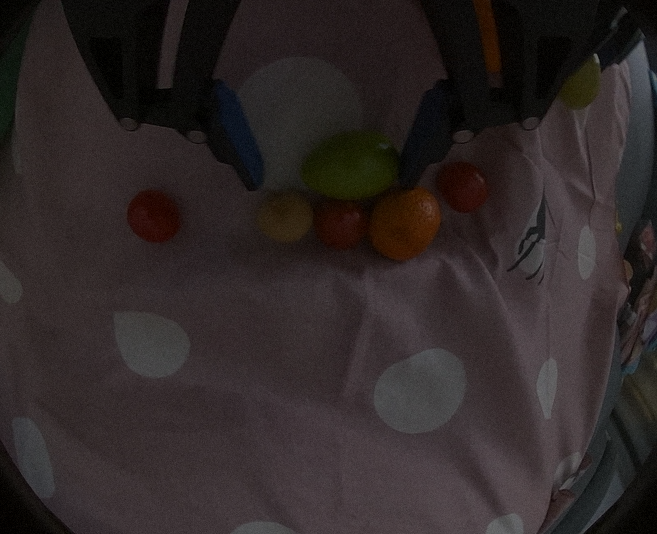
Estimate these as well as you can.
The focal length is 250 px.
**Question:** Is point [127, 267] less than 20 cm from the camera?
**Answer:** yes

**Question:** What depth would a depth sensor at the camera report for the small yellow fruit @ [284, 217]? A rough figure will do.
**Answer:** 11 cm

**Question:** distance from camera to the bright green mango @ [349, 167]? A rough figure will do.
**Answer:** 10 cm

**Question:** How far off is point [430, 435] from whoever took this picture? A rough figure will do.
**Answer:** 14 cm

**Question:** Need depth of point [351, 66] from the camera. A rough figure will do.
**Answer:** 10 cm

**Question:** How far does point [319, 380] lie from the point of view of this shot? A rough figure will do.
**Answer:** 15 cm

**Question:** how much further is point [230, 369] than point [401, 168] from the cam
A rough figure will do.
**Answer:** 5 cm

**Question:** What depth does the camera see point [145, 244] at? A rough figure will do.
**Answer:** 11 cm

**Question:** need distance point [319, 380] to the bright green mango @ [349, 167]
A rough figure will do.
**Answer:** 13 cm

